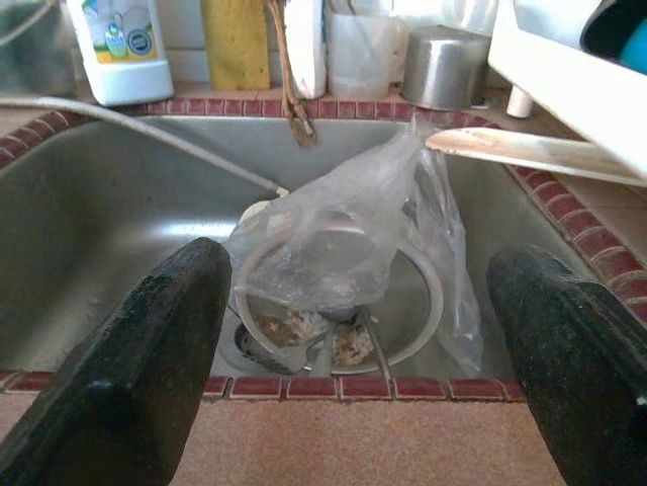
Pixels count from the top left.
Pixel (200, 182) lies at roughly 0.44 m from the camera.
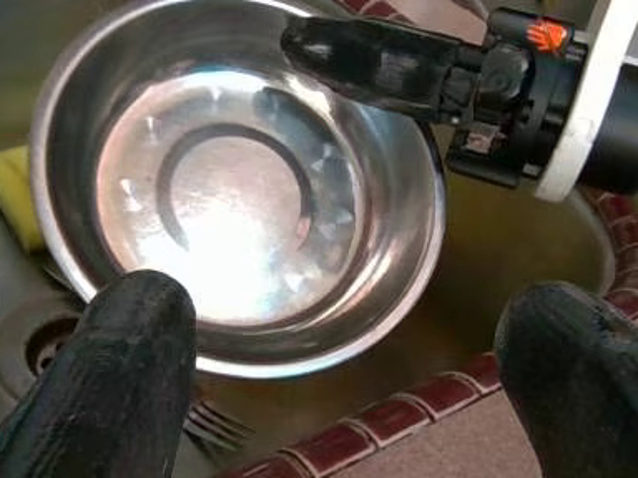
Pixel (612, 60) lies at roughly 0.21 m from the camera.
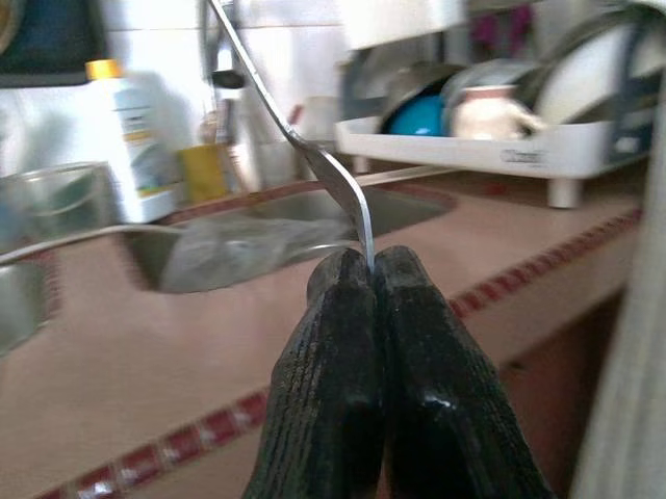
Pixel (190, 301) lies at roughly 0.35 m from the camera.
